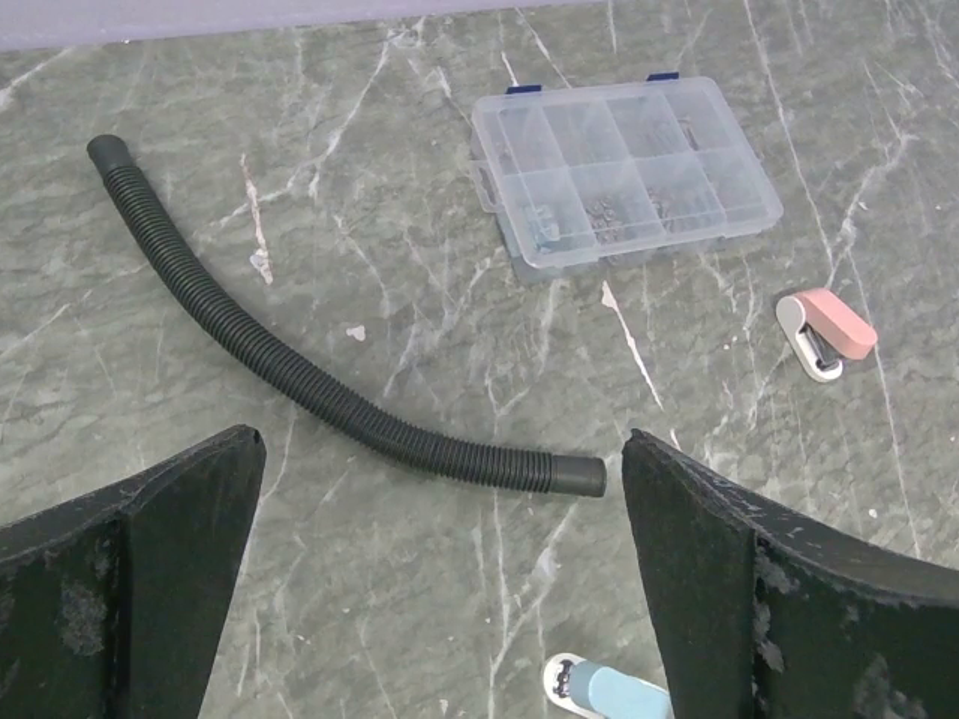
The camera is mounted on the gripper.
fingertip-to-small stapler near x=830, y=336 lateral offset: right: 25.6 cm
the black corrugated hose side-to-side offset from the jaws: right: 1.8 cm
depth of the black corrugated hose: 37.2 cm
